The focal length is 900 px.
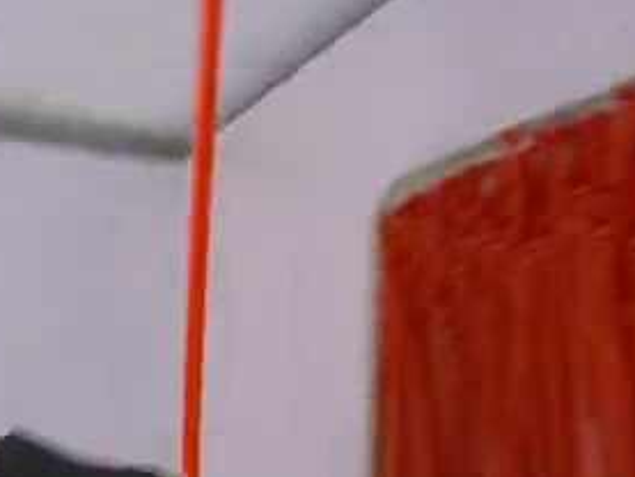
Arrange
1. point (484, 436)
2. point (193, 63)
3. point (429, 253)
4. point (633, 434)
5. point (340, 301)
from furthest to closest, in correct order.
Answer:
1. point (193, 63)
2. point (340, 301)
3. point (429, 253)
4. point (484, 436)
5. point (633, 434)

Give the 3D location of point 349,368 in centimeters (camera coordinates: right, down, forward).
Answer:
(2.1, 9.0, 62.5)

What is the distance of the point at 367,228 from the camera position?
632 mm

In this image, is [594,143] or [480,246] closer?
[594,143]

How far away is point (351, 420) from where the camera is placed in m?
0.611

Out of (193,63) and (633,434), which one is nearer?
(633,434)

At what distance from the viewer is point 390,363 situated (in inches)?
22.17

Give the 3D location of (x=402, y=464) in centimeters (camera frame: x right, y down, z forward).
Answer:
(4.9, 13.5, 53.9)

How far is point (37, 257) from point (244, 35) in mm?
302

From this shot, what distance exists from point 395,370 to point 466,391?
0.076 m

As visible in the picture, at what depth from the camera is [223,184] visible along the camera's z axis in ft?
2.963

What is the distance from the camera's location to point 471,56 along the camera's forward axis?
55.6cm

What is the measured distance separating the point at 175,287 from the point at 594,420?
0.579 metres

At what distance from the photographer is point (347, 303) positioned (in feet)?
2.109

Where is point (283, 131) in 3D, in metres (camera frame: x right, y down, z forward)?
(-0.032, -0.091, 0.791)

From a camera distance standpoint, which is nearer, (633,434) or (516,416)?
(633,434)

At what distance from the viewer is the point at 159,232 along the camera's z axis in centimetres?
92.0

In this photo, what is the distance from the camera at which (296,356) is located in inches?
27.61

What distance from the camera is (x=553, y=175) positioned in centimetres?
45.3

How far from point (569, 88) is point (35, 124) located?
0.585 meters

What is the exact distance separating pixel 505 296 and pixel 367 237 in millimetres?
175

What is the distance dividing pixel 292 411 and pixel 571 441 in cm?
31.1

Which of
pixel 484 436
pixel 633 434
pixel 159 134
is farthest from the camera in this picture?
pixel 159 134
